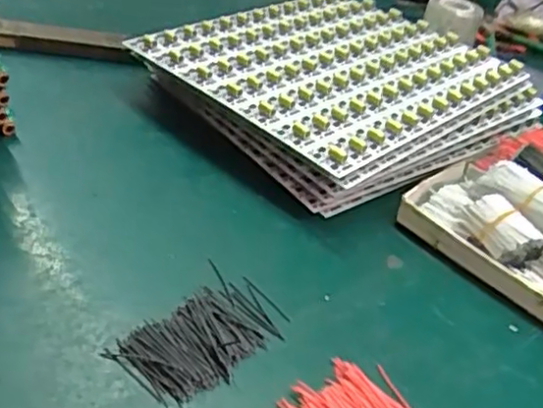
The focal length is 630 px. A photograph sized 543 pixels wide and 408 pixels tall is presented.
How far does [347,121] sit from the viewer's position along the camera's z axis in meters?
0.47

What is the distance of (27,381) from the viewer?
0.31m

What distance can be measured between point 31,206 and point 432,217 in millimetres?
278

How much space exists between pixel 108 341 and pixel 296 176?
188mm

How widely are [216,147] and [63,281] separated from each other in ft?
0.64

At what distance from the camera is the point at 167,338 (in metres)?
0.34

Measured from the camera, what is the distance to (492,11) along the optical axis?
82.6 centimetres

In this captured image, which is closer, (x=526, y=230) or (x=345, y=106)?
(x=526, y=230)

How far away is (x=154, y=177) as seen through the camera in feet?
1.52

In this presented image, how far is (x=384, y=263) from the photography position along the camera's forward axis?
0.42m

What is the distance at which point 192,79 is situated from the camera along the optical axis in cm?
49.5

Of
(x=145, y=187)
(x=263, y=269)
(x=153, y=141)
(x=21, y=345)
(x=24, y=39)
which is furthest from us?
(x=24, y=39)

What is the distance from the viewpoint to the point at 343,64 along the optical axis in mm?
546

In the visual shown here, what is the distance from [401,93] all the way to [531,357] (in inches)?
9.06

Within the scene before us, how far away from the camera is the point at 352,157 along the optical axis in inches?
17.04

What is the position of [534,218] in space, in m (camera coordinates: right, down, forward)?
(0.178, 0.010, 0.439)

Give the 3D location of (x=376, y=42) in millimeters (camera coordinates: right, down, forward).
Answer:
(96, -147, 590)

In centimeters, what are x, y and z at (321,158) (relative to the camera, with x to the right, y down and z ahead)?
(3.4, -3.1, 43.3)

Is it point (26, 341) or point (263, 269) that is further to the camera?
point (263, 269)

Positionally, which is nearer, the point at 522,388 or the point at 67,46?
the point at 522,388

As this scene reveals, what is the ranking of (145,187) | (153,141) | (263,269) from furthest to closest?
1. (153,141)
2. (145,187)
3. (263,269)

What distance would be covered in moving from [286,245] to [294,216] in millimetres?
34

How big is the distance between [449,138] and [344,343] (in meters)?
0.22
